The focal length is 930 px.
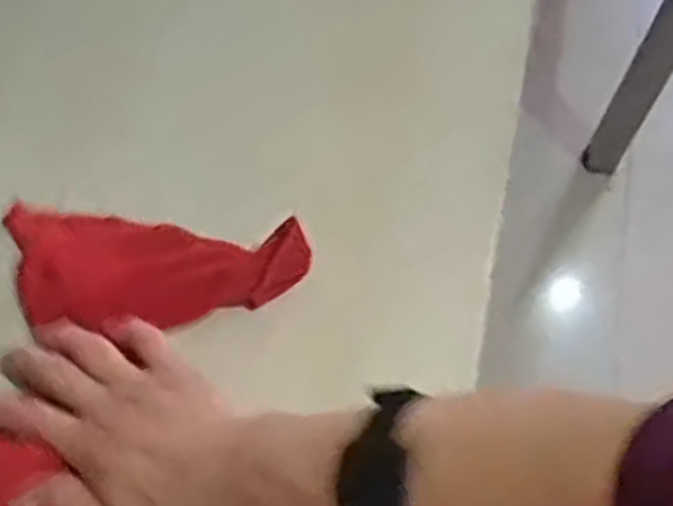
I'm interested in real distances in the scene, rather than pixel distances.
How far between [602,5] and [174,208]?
92.1cm

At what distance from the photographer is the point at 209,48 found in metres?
0.93

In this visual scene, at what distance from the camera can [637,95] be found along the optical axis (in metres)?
1.53

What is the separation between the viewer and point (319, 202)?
912 mm

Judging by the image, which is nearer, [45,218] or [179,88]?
[45,218]

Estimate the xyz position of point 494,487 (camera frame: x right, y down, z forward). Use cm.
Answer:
(6.4, 9.4, 36.9)

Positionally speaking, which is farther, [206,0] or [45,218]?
[206,0]

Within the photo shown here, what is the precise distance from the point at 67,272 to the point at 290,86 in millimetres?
402

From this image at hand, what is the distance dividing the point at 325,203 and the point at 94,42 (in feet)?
0.94

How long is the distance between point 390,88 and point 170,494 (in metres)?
0.49

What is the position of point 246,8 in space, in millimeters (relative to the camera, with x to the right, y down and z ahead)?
(-87, -235, 907)

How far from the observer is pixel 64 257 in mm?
568

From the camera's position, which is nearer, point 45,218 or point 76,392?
point 76,392

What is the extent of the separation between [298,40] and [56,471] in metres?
0.53

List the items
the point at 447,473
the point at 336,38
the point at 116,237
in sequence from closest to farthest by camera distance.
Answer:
the point at 447,473
the point at 116,237
the point at 336,38

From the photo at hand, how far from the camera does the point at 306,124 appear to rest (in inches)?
35.66

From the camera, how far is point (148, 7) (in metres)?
0.94

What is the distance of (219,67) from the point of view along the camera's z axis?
3.043 feet

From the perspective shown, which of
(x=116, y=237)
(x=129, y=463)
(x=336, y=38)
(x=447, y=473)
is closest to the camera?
(x=447, y=473)

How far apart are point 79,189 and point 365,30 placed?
0.33m

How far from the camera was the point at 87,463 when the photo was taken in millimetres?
476

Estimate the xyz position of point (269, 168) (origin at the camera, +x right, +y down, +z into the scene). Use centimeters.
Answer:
(-6.6, -8.3, 93.0)

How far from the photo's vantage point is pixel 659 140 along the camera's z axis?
1.53 meters
